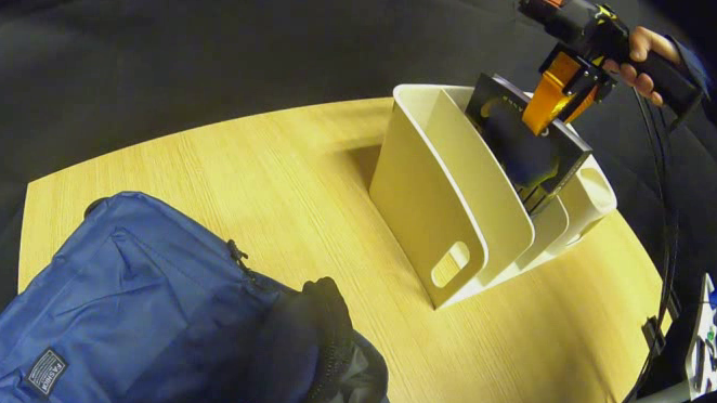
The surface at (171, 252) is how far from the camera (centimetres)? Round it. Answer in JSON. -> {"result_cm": 30}
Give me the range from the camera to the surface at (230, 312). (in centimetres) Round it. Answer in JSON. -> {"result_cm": 29}
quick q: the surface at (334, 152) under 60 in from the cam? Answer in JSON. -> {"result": true}
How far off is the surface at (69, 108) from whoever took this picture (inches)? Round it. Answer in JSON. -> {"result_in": 14}
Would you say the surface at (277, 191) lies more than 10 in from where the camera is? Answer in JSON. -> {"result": true}
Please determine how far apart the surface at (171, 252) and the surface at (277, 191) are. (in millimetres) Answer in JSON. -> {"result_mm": 237}
